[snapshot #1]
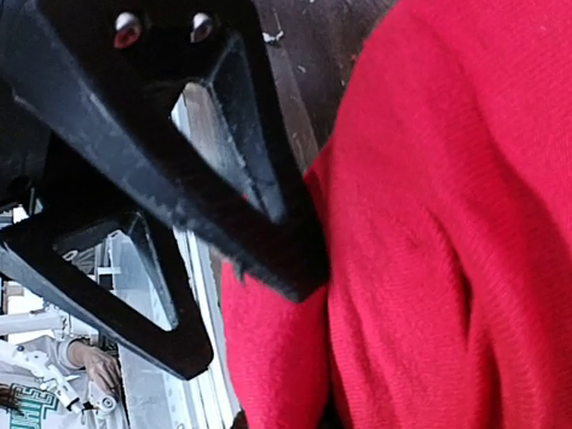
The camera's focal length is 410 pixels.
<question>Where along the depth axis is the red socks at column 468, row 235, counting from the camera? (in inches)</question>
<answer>around 2.2 inches</answer>
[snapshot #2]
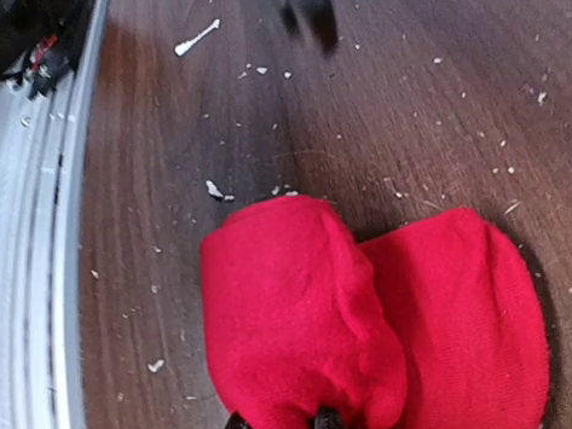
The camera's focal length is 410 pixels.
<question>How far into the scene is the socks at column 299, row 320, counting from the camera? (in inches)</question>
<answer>around 3.4 inches</answer>
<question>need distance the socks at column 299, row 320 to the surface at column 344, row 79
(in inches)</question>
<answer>around 3.9 inches</answer>
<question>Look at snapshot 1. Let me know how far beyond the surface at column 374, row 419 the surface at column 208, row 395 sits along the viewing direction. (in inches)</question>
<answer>around 4.7 inches</answer>
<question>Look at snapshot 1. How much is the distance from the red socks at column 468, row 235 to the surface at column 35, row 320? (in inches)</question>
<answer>around 42.3 inches</answer>
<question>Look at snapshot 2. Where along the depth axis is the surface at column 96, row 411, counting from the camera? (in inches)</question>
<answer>around 6.1 inches</answer>
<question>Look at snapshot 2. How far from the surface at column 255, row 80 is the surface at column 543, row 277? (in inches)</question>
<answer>around 5.4 inches</answer>
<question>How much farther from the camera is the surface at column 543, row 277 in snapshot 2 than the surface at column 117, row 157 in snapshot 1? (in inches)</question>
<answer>1.0 inches</answer>
